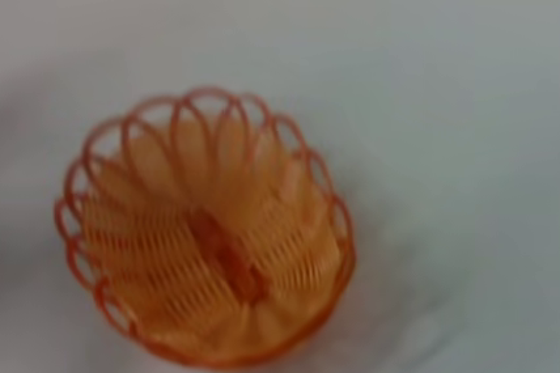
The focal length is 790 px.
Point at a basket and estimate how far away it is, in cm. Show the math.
Position in the image: (203, 221)
Endpoints: (89, 290), (326, 171)
Apparent size = sqrt((326 - 89)**2 + (290 - 171)**2) = 265 px
True size ~ 13.7 cm
Depth = focal length * true size / apparent size = 790 * 13.7 / 265 = 40.8 cm
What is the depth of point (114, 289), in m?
0.38
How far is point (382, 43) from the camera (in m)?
0.49
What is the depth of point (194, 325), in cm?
37.8
